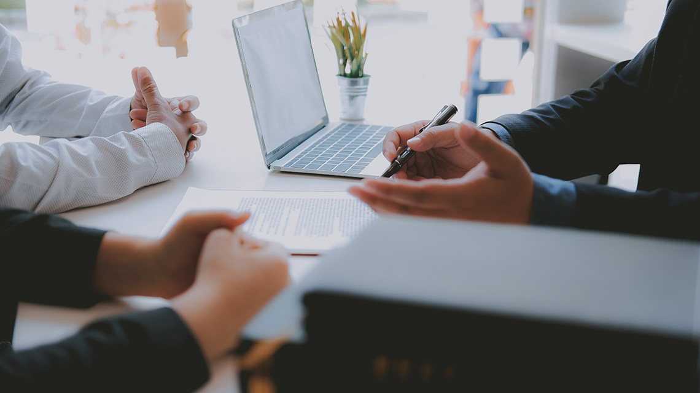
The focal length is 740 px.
- Need depth of the shirt cuff at (163, 151) from the camera.
[1] 1.874 meters [2] 0.275 meters [3] 0.988 meters [4] 0.521 meters
- 3
- what is distance of the pen at (409, 150) to the camera
[1] 1.997 meters [2] 0.970 meters
- 2
- Estimate how far the shirt cuff at (163, 151) lies from the dark suit sleeve at (586, 124) in the physical scene.
[1] 1.524 meters [2] 0.979 meters [3] 2.373 meters [4] 0.628 meters
- 4
- Need depth of the dark suit sleeve at (586, 124) from the camera.
[1] 1.127 meters [2] 0.701 meters
- 1
- Depth reading at the laptop keyboard at (342, 148)?
[1] 0.264 meters [2] 1.138 meters [3] 0.548 meters [4] 2.362 meters
- 2
- Give me the depth of the spot at (658, 287).
[1] 0.514 meters [2] 0.911 meters
- 1
- depth of the spot at (531, 203)
[1] 1.559 meters [2] 0.733 meters
- 2
- What is the distance between the camera and the spot at (624, 219)?
[1] 0.749 meters [2] 0.433 meters [3] 0.250 meters [4] 1.298 meters
- 1
